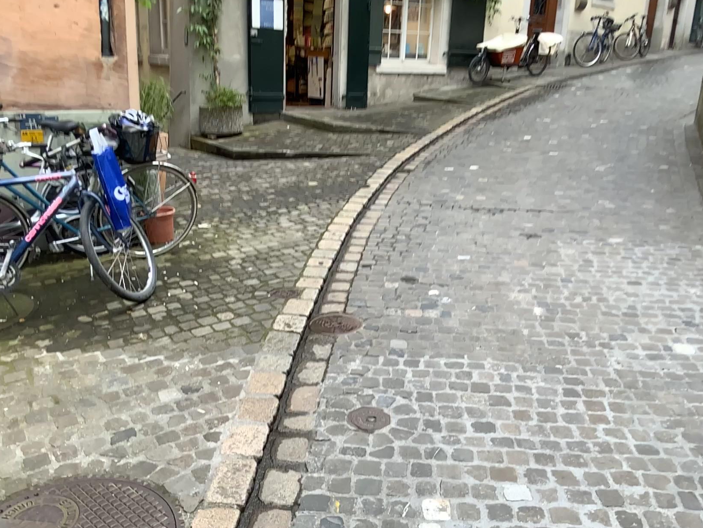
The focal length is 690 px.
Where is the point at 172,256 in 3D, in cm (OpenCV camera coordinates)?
(-125, -5, 476)

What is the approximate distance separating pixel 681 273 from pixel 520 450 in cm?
255

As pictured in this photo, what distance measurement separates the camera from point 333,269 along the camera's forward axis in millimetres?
4581

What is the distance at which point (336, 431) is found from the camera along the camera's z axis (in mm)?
2774

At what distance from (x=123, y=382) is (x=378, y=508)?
4.54 feet

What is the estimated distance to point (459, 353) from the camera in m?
3.45

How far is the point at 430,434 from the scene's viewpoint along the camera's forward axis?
2.75 metres

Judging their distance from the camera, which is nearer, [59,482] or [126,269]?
[59,482]

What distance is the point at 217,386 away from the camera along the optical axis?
9.97ft

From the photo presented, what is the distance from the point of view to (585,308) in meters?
4.01

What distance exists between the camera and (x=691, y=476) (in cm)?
250

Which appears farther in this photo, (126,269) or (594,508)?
(126,269)

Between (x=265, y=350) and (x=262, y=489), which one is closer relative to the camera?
(x=262, y=489)

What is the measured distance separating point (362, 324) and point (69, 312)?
5.56 ft

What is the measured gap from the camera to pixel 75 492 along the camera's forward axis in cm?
235

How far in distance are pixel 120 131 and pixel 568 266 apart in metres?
3.06

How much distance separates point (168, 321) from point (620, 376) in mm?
2321

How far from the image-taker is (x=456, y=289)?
4287 mm

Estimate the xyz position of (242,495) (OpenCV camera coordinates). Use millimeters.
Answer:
(-369, 788, 2337)

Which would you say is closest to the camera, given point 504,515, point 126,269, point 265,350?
point 504,515

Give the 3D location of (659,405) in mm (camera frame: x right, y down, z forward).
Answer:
(1319, 606, 2964)

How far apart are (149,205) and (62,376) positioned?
5.69 feet

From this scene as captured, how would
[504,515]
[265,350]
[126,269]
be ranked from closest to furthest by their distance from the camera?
1. [504,515]
2. [265,350]
3. [126,269]
